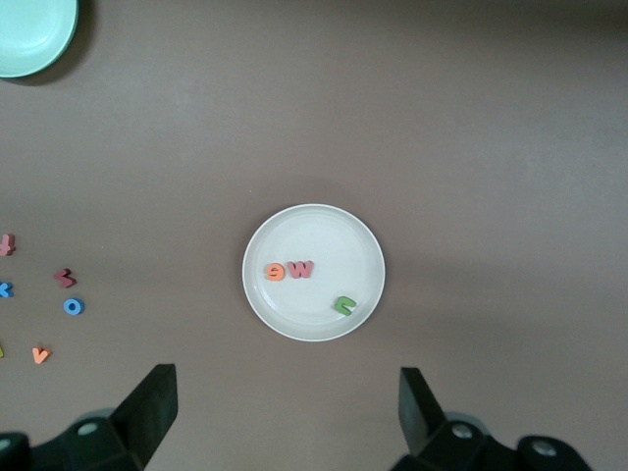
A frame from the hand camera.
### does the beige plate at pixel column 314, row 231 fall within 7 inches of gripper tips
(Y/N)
N.

